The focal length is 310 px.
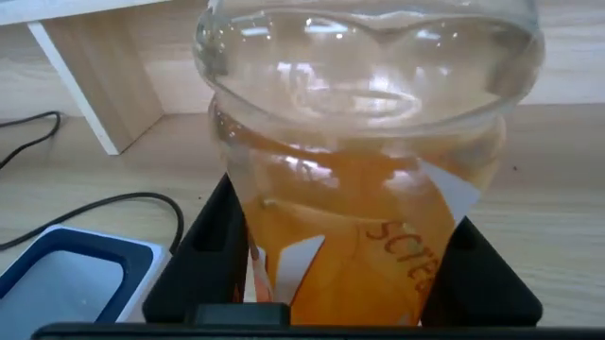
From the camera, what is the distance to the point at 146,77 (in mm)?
355

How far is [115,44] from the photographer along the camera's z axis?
32.1 cm

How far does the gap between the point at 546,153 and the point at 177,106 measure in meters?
0.37

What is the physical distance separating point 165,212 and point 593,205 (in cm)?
30.0

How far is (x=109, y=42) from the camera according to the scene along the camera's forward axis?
12.39 inches

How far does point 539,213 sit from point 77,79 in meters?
0.39

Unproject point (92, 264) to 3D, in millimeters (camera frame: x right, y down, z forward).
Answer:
(-107, 48, 158)

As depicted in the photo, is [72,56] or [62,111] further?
[62,111]

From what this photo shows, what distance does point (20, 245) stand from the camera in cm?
24.7

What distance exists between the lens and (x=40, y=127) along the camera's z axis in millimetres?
419

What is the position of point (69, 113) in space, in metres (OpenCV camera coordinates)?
(-0.318, -0.079, 0.425)

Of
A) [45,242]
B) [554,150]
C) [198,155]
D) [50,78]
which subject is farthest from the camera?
[50,78]

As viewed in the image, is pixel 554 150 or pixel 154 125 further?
pixel 154 125

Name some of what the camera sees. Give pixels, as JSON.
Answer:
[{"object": "scanner", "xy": [66, 282]}, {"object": "orange drink bottle", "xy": [369, 189]}]

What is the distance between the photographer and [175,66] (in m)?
0.35

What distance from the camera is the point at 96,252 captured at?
15.9 cm

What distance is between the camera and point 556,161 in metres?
0.23

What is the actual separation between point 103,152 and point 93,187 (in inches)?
2.50
